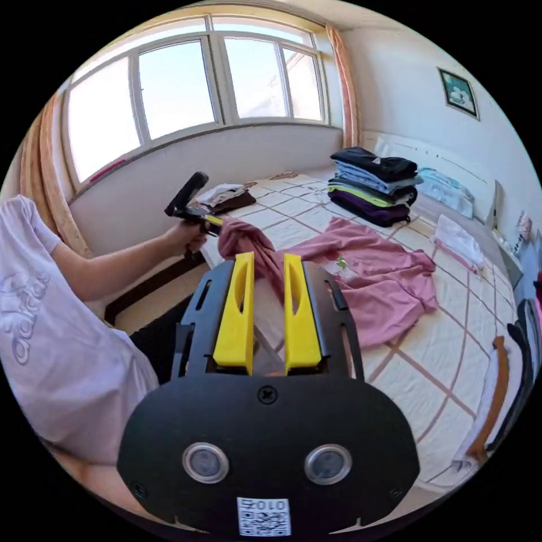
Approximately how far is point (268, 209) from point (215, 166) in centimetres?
70.5

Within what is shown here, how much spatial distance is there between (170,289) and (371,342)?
5.150 feet

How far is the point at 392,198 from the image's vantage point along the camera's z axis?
49.5 centimetres

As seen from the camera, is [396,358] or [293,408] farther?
[396,358]

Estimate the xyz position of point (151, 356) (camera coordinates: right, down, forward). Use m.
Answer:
(-0.310, 0.217, 0.309)

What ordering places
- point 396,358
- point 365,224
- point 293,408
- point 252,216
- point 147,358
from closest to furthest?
point 293,408, point 396,358, point 147,358, point 365,224, point 252,216

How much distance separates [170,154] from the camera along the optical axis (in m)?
0.82

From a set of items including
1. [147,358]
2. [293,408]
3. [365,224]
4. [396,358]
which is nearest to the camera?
[293,408]

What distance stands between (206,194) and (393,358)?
1073 millimetres

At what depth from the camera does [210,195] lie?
0.74 metres

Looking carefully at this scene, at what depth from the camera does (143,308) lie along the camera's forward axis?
1200 mm

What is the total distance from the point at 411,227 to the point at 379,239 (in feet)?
1.02

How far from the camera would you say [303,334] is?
68 millimetres

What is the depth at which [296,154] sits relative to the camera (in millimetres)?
1340

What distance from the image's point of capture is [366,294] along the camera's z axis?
0.33 m

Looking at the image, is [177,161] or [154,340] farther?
[177,161]

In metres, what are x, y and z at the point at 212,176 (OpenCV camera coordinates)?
(-0.451, -0.734, 1.069)

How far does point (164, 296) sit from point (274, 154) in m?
1.63

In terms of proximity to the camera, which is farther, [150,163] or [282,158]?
[282,158]

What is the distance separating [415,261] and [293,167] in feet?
4.77

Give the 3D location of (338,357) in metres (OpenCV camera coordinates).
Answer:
(0.029, 0.037, 0.059)

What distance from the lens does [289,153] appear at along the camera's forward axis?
130.1cm

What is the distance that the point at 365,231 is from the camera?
1.699 feet
